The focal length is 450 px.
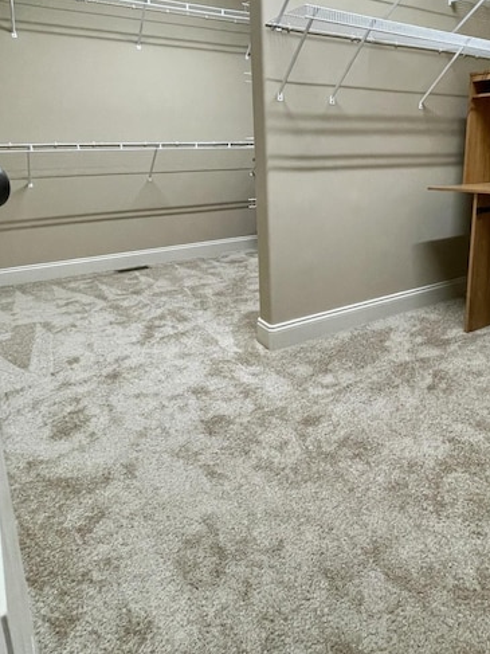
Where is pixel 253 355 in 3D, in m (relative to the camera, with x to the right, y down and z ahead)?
(0.05, 0.11, 2.12)

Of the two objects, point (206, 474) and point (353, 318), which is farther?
point (353, 318)

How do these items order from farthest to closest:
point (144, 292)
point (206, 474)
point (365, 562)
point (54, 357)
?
point (144, 292) > point (54, 357) > point (206, 474) > point (365, 562)

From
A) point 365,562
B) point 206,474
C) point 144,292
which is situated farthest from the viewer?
point 144,292

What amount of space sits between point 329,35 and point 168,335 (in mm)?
1622

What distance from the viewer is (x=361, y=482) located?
1.34 meters

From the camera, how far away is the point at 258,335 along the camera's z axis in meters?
2.26

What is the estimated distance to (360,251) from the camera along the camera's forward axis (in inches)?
87.4

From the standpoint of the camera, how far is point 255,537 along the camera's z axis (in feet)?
3.94

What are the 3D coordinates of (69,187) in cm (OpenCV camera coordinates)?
(-123, -102, 324)

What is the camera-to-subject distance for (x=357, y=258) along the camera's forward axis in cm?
222

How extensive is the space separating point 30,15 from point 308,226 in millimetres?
2379

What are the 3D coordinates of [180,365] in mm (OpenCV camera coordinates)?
(-269, 149, 2068)

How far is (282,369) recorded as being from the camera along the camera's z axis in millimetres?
1972

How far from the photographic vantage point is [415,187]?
7.44 feet

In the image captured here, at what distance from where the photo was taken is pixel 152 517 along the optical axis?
130 cm

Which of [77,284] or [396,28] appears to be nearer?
[396,28]

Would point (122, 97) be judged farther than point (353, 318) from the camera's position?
Yes

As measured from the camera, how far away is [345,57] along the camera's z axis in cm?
191

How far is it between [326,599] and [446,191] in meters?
1.91

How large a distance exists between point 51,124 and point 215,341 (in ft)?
6.60

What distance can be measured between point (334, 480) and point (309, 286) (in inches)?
39.7

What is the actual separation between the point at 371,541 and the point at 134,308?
6.50 ft
